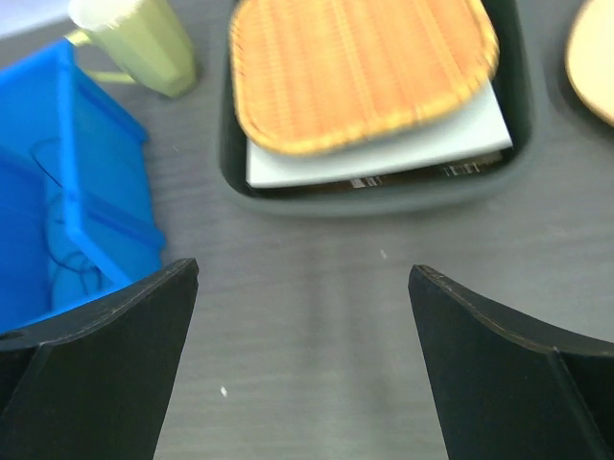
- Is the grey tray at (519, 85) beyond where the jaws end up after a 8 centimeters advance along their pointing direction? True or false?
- true
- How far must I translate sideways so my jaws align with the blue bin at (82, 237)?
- left by 15.5 centimeters
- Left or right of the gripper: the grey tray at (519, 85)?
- right
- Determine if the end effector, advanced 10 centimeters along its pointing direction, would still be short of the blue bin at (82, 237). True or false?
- false
